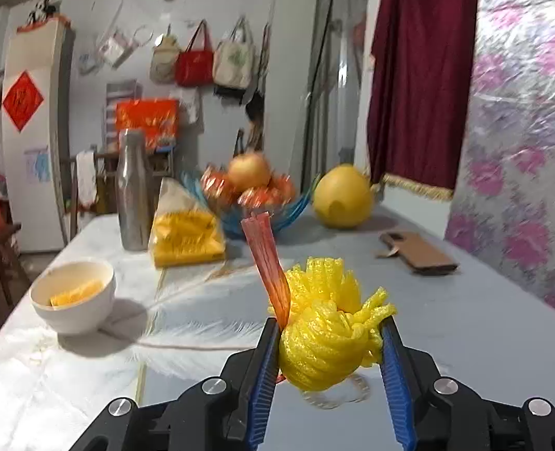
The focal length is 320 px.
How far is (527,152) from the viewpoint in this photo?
20.36 inches

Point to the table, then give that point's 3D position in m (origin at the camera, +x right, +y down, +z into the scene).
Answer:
(484, 328), at (0.256, 0.129, 0.323)

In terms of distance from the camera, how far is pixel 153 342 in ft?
1.05

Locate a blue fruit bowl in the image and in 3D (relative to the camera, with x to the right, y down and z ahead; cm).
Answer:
[256, 204], at (-3.8, -3.7, 56.6)

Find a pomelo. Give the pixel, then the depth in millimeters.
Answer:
(344, 196), 630 millimeters

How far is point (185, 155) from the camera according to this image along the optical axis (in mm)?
2448

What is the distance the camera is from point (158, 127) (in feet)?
6.50

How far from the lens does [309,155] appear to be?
8.160ft

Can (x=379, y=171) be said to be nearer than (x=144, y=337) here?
No

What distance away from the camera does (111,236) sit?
0.62m

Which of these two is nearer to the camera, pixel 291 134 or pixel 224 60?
pixel 224 60

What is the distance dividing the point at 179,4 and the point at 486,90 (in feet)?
7.79

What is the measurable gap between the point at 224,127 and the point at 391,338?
2.53m

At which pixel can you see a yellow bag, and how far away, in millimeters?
(186, 230), 508 millimeters

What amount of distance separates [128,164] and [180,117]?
1.95m

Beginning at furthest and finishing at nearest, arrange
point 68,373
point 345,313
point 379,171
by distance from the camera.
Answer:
point 379,171
point 68,373
point 345,313

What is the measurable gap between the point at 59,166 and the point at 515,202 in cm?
269.1

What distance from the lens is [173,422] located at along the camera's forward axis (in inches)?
2.51

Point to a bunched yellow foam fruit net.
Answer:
[329, 328]

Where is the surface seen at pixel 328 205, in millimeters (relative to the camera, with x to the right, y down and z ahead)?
(102, -42, 644)

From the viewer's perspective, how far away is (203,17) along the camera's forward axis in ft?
6.80

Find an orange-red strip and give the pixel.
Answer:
(269, 261)

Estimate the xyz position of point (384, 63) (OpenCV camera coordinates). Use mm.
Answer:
(387, -634, 1070)
